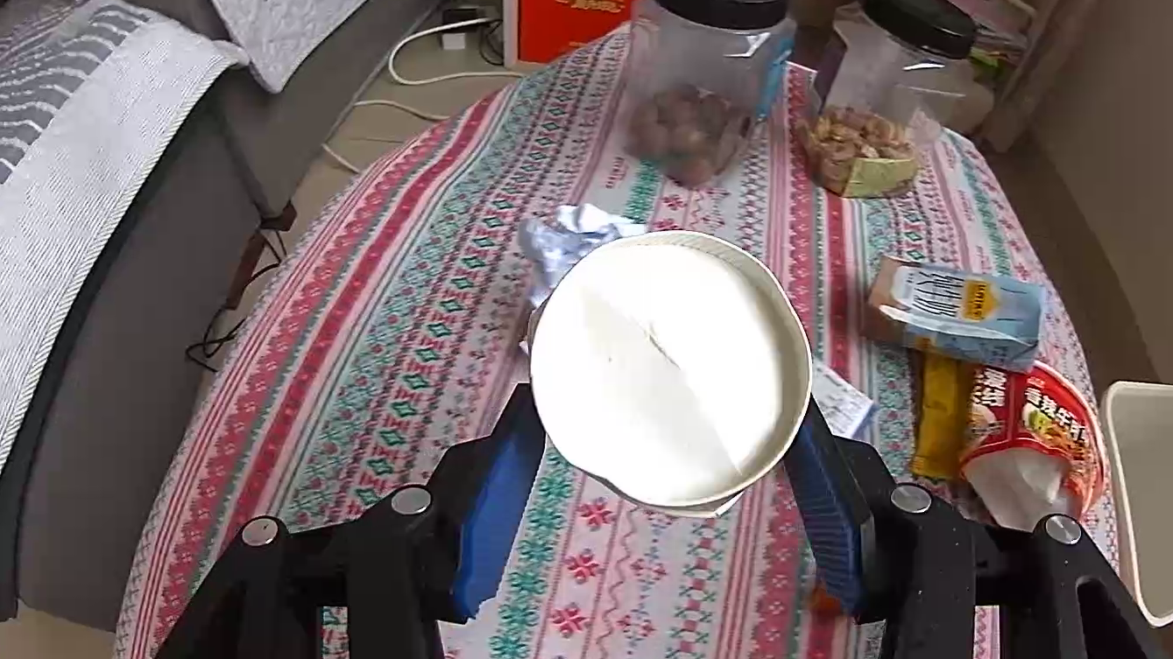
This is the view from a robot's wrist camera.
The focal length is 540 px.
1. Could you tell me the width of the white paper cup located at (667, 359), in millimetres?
Something like 53 millimetres.
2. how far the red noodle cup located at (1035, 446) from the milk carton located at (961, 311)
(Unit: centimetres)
The distance is about 10.4 centimetres.
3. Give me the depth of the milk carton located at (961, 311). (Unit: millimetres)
Looks like 304 millimetres.
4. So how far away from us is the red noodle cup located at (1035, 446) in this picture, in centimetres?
Its depth is about 22.6 centimetres.
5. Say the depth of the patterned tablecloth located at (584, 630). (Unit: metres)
Looks like 0.208 metres.
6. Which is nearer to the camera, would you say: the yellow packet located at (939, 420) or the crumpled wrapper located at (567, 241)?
The crumpled wrapper, it seems.
